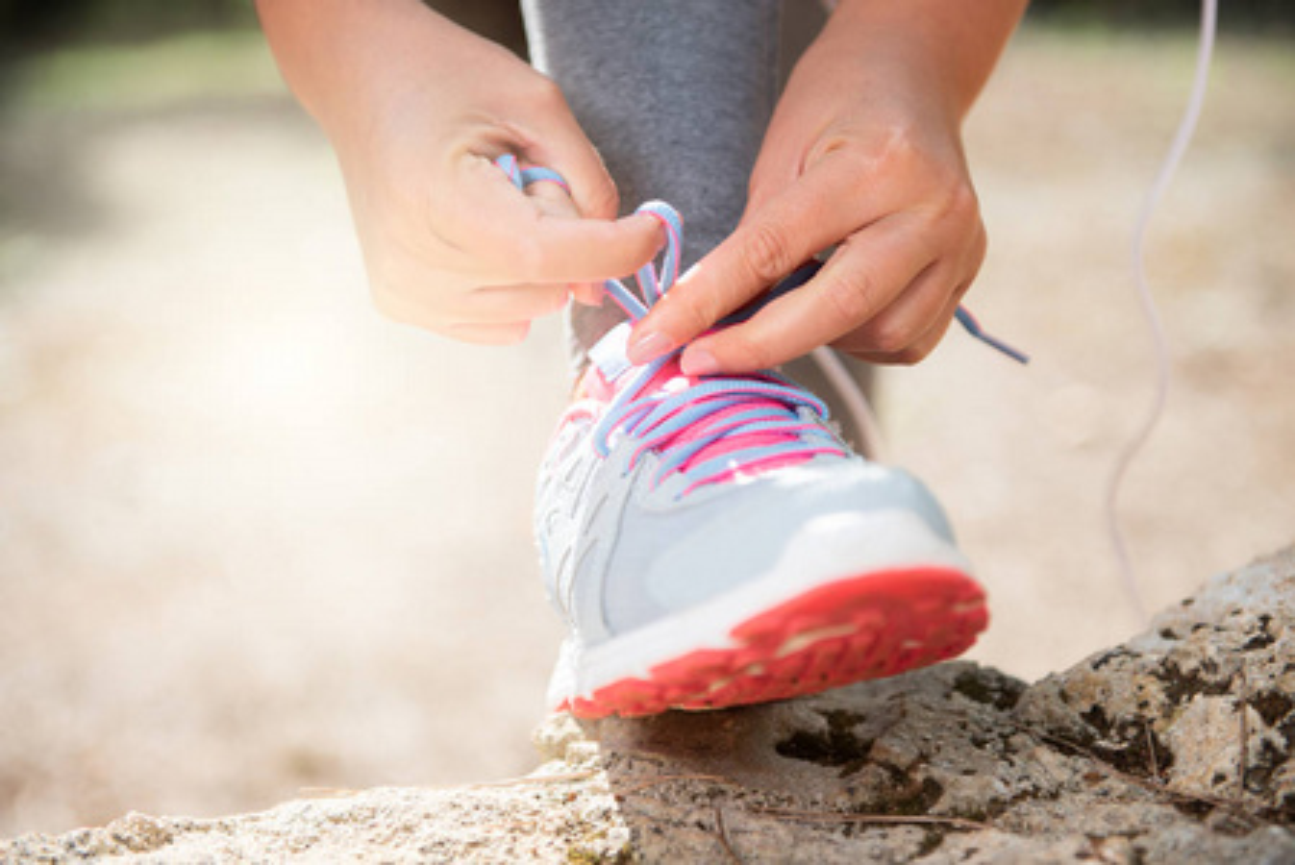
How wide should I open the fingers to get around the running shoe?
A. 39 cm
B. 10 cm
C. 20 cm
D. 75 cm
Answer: B
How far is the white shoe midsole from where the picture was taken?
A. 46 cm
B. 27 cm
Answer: A
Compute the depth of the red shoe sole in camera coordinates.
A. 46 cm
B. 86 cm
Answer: A
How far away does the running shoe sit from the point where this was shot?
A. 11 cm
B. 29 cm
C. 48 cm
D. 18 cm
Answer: C
